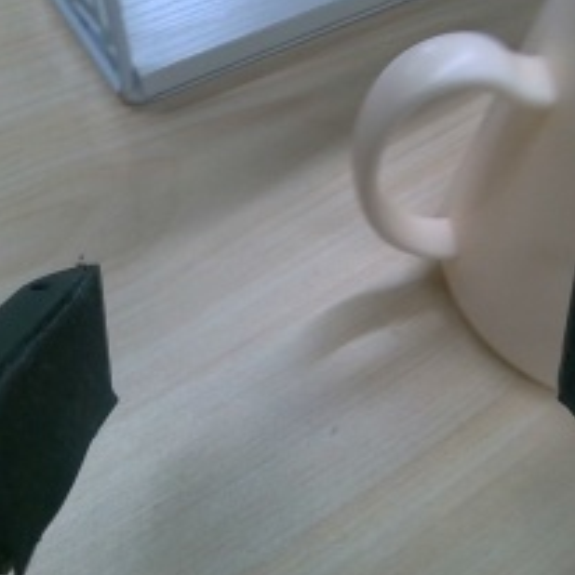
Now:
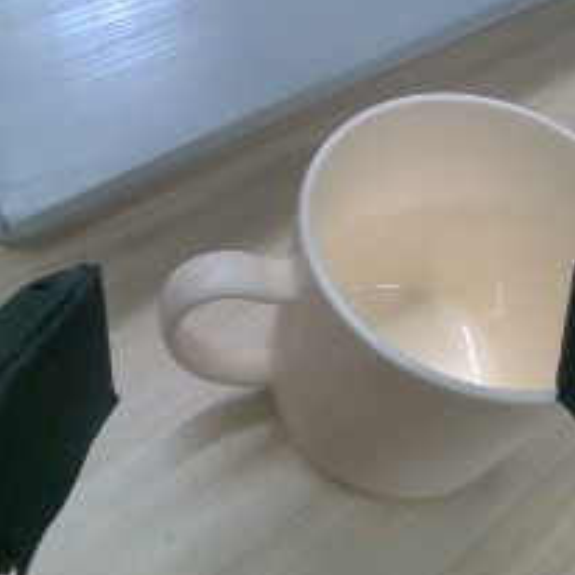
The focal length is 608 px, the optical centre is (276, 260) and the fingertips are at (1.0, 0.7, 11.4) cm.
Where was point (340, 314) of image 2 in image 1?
out of view
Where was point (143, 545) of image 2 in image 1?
[305, 434]
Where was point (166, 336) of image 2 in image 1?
[358, 174]
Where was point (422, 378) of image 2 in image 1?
out of view
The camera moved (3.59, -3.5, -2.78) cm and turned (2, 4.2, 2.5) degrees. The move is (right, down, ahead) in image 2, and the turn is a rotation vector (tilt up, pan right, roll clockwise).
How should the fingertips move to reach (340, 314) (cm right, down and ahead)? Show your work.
Same point in image 1: out of view, so can't triangulate
Depth ≈ 11.9 cm
Right of the camera = (x - centre x) * depth / focal length = (340 - 276) * 11.9 / 608 = 1.3 cm
Down from the camera = (y - centre y) * depth / focal length = (314 - 260) * 11.9 / 608 = 1.1 cm
From the fingertips = (right, down, depth) - fingertips = (1.3, 1.1, 11.9) - (1.0, 0.7, 11.4) = (0.3, 0.4, 0.5) cm
Would closing now pinch that exact spot? yes
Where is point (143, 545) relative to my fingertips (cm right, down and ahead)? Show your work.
Same point in image 1: (305, 434)
Lens distortion: small
Corrected for the turn = (305, 434) rotated by (-2, -4.2, -2.5) degrees = (269, 456)
Parallax in x = 269 - 143 = 126 px
Pixels from centre = 269 - 276 = -7 px
Depth = (focal length * move right - pixels from centre * move ahead) / parallax = (608 * 3.59 - (-7) * (-2.78)) / 126 = (2182.72 - 19.46) / 126 = 2163.26 / 126 = 17.2 cm
Right of the camera = (x - centre x) * depth / focal length = (143 - 276) * 17.2 / 608 = -3.8 cm
Down from the camera = (y - centre y) * depth / focal length = (545 - 260) * 17.2 / 608 = 8.1 cm
From the fingertips = (right, down, depth) - fingertips = (-3.8, 8.1, 17.2) - (1.0, 0.7, 11.4) = (-4.8, 7.4, 5.8) cm
Would closing now pinch that exact spot? no
